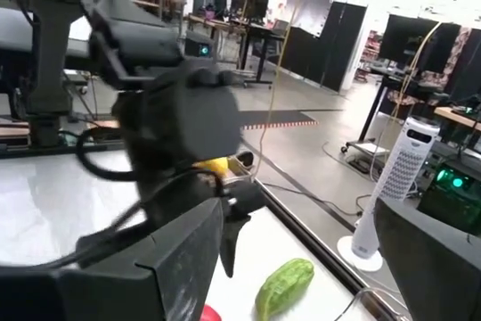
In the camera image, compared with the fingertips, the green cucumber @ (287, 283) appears lower.
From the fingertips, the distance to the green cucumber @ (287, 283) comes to 347 millimeters.
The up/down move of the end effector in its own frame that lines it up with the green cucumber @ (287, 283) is 257 millimeters down.
